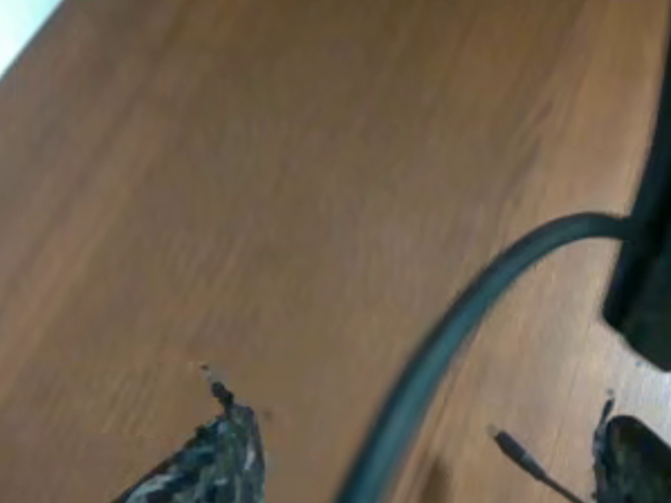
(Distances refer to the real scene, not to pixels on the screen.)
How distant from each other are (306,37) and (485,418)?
0.346 meters

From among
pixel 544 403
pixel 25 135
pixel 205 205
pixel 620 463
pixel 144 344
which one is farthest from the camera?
pixel 25 135

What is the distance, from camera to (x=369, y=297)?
0.515m

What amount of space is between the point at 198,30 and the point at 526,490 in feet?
1.459

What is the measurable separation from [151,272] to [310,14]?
259 millimetres

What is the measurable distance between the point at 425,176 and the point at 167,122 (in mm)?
207

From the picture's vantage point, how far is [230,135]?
0.580 meters

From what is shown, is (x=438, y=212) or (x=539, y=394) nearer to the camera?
(x=539, y=394)

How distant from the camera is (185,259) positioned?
1.770 ft

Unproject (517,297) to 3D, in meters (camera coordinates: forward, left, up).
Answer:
(0.505, -0.129, -0.032)

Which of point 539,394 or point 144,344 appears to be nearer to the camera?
point 539,394

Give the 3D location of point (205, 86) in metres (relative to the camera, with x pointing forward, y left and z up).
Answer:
(0.601, 0.103, 0.134)

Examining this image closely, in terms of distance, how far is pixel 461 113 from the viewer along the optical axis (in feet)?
1.882

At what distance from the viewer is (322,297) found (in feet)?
1.701

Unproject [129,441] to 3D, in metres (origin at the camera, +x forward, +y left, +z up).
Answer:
(0.490, 0.126, -0.117)

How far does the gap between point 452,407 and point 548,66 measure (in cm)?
29.7

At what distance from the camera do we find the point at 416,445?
1.548ft

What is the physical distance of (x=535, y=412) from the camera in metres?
0.474

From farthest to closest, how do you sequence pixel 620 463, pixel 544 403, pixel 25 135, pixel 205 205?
pixel 25 135 > pixel 205 205 > pixel 544 403 > pixel 620 463

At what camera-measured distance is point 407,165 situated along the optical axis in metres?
0.557

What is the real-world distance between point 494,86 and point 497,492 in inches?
12.35

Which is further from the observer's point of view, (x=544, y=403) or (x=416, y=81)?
(x=416, y=81)

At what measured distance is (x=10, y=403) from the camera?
50.8cm
